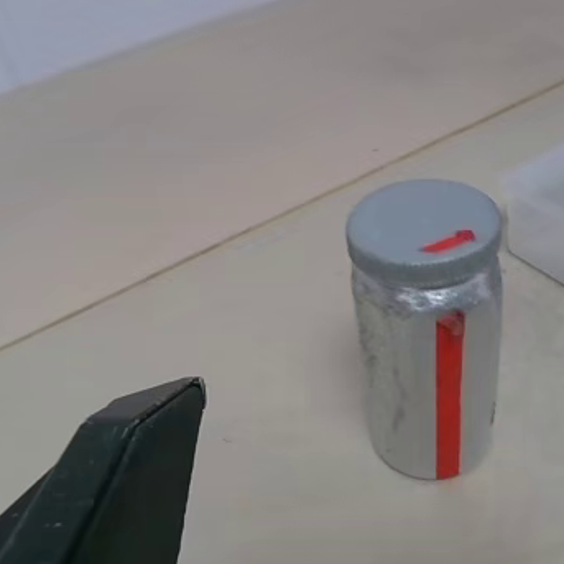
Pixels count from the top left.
how far between the jar @ (426, 337) and the lid @ (423, 237)
[cm]
2.9 centimeters.
will need to grip the jar @ (426, 337), how wide is it
[cm]
4.4 centimeters.
From end to end, how long is the jar @ (426, 337)? [cm]
10.1 centimeters.
Can you tell how far the lid @ (423, 237) is from the camera? [cm]
18.7 centimeters.
